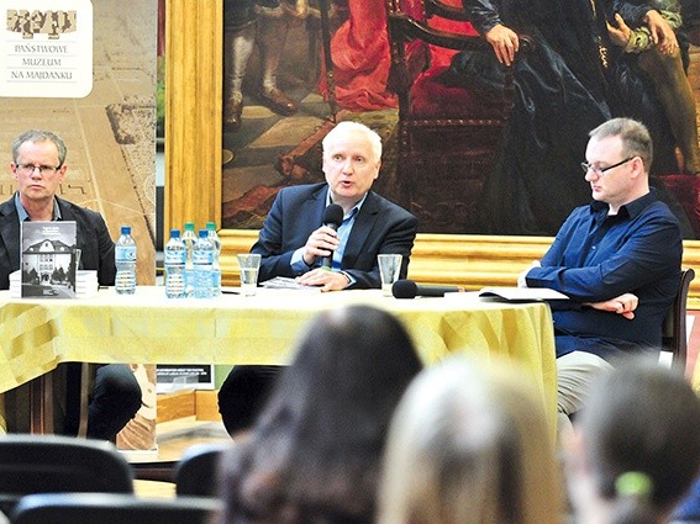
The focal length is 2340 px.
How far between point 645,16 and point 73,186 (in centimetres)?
325

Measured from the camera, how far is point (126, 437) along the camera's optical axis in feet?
36.4

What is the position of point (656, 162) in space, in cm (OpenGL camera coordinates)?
(166, 54, -1266)

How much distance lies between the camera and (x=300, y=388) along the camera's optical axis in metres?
3.20

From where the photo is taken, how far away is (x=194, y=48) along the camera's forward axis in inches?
527

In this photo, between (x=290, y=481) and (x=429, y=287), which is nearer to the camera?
(x=290, y=481)

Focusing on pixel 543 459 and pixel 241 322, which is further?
pixel 241 322

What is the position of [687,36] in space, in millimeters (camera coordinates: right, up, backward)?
(1807, 1211, -12534)

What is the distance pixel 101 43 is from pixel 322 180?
2.17m

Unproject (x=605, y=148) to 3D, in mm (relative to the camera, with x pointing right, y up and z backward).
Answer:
(1028, 457, -9403)

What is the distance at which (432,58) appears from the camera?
42.9ft

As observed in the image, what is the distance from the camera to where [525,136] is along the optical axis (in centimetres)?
1292

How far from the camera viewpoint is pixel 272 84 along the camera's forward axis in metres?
13.4

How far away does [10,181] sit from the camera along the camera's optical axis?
451 inches

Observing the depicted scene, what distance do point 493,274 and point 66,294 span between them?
16.4ft

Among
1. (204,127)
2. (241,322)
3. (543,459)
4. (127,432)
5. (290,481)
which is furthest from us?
(204,127)

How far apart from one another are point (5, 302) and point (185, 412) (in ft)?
17.4

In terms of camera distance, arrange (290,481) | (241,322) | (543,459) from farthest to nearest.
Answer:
(241,322) → (290,481) → (543,459)

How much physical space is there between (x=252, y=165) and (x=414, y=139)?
0.97 meters

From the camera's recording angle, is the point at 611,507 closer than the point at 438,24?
Yes

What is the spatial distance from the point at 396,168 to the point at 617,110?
4.35 ft

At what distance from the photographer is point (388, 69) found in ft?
43.1

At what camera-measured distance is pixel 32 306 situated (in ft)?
26.2
